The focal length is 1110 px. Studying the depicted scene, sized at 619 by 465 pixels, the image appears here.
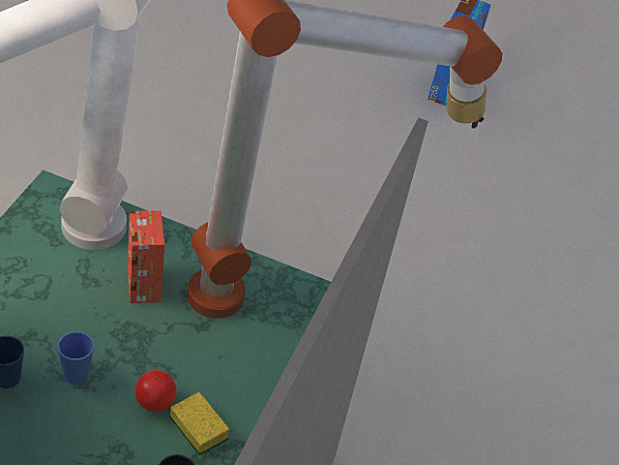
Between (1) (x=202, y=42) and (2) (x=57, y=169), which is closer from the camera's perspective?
(2) (x=57, y=169)

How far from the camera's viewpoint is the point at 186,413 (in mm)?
2104

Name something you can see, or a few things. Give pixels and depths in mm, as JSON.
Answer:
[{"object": "sponge", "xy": [199, 423], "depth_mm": 2091}]

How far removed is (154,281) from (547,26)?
2.62 m

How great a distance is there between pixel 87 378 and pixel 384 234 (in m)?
0.64

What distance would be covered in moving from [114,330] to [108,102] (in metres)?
0.47

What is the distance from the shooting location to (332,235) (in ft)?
11.22

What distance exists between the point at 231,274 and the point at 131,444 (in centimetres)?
39.2

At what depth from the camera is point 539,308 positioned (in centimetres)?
332.6

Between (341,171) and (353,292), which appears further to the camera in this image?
(341,171)

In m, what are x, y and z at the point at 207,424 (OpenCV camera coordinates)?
(-0.192, 0.360, 2.092)

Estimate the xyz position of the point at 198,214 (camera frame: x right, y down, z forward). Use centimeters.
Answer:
(-33.8, -5.5, 340.4)

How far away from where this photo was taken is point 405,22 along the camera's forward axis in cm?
201.8

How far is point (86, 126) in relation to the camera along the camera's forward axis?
86.74 inches

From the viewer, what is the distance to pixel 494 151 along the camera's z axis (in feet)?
12.50

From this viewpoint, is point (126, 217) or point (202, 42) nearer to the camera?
point (126, 217)

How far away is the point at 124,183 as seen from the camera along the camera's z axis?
240.2cm

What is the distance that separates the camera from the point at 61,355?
6.857 ft
